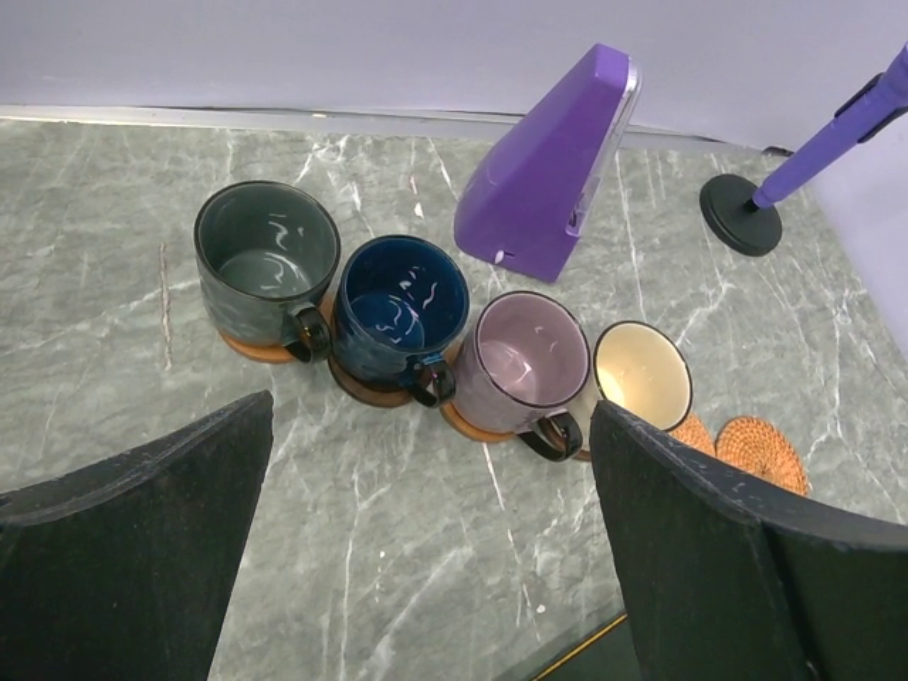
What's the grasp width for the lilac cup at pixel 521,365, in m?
0.088 metres.

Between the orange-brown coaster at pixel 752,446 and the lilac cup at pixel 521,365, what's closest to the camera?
The lilac cup.

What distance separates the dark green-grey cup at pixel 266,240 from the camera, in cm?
40.9 centimetres.

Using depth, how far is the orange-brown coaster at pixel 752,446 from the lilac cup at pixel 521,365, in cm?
26.4 centimetres.

